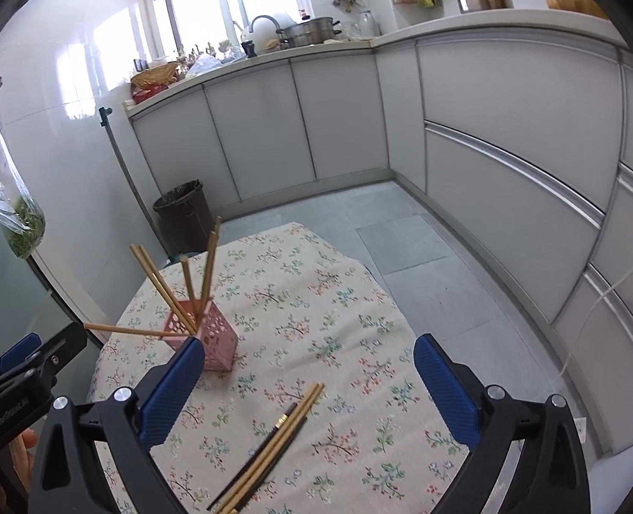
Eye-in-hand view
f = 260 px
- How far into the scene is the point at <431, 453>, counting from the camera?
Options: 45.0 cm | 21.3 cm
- 21.3 cm
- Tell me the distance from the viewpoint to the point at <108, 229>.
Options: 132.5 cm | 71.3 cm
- 71.3 cm
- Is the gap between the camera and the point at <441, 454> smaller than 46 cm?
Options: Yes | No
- Yes
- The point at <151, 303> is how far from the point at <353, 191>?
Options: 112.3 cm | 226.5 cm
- 112.3 cm
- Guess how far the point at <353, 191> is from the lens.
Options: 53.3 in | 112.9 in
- 53.3 in
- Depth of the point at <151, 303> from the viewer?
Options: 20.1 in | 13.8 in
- 20.1 in
